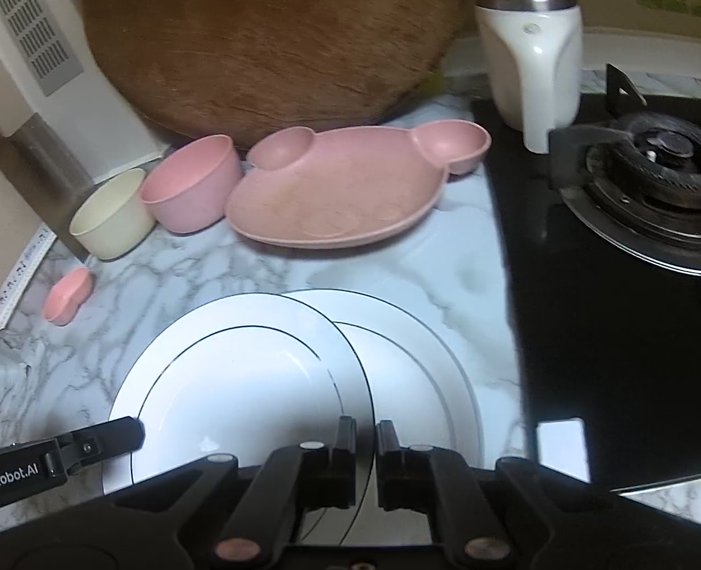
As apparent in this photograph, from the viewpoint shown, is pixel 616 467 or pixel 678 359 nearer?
pixel 616 467

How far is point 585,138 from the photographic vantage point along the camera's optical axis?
25.6 cm

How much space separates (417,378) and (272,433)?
8.2cm

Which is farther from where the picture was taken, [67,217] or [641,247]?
[67,217]

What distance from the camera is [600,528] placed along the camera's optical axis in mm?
52

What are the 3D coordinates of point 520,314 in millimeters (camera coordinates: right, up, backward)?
(103, -16, -244)

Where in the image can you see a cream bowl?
(109,214)

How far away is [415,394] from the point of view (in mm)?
212

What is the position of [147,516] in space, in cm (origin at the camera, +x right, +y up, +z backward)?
(-3.5, -3.8, -5.8)

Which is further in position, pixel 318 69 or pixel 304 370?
pixel 318 69

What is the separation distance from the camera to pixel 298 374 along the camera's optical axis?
0.183m

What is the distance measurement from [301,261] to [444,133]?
17.5 cm

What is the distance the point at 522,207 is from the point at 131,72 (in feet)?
1.343

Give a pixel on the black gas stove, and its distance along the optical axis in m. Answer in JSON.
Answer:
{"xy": [659, 180], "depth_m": 0.234}

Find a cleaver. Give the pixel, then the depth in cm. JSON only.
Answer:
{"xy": [27, 163], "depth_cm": 39.3}

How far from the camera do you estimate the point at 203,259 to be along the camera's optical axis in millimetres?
387

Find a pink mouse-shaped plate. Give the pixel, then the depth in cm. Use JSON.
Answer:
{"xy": [340, 191], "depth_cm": 38.5}

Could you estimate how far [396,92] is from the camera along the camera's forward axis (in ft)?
1.363

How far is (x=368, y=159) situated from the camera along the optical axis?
1.292 ft

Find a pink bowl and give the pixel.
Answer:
(192, 180)

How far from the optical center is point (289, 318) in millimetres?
191

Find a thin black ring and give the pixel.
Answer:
(243, 391)

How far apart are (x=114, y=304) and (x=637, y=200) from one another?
48.2 cm
